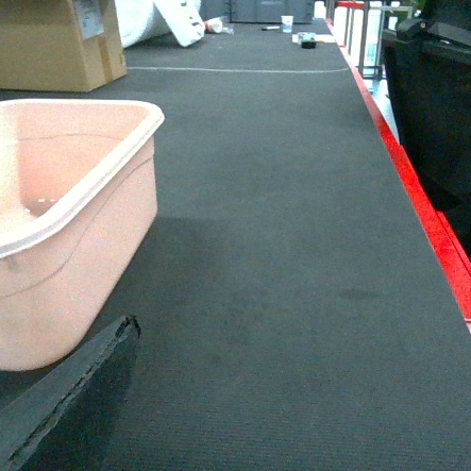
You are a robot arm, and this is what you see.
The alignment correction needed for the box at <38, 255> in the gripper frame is 16.6 cm left and 8.6 cm down.
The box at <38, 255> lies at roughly 28.6 cm from the camera.
